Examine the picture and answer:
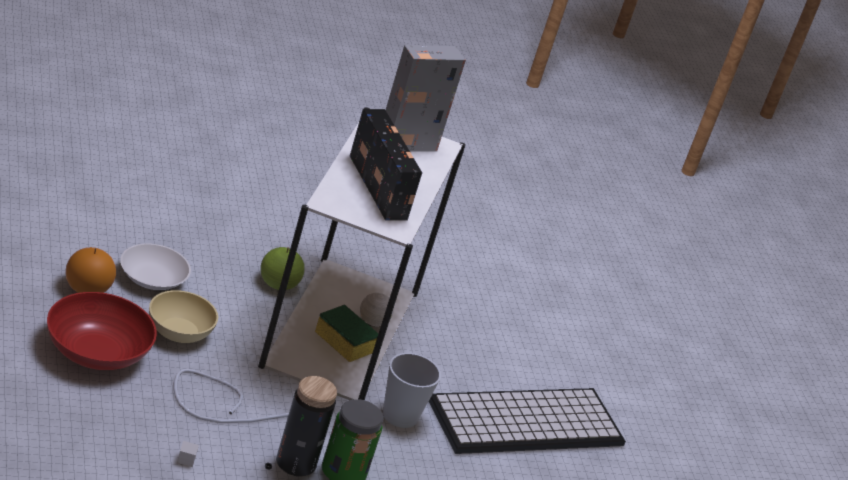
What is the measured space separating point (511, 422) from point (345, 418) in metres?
0.36

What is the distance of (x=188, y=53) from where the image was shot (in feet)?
12.55

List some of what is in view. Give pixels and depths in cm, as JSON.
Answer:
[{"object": "bowl", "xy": [183, 316], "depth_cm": 313.8}, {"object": "cube", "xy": [187, 453], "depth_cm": 285.3}]

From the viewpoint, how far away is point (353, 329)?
10.373 feet

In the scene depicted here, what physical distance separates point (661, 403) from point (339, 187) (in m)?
0.70

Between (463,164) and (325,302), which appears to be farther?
(463,164)

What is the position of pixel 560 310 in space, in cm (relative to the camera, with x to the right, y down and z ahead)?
(23.8, 12.3, 343.8)

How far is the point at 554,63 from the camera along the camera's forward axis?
4.18m

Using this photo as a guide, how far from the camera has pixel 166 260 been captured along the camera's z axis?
10.623 ft

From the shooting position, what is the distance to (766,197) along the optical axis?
155.58 inches

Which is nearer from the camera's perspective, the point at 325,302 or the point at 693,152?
the point at 325,302

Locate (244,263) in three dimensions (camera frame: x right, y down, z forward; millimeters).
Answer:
(-301, 39, 3309)

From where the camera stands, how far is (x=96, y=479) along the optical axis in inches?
109.98

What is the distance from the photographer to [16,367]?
2.94 meters

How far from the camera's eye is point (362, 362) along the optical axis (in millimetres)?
3163

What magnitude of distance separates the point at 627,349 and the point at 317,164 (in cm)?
67.4

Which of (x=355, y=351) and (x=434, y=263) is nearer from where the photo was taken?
(x=355, y=351)

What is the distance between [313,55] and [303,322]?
2.925 feet
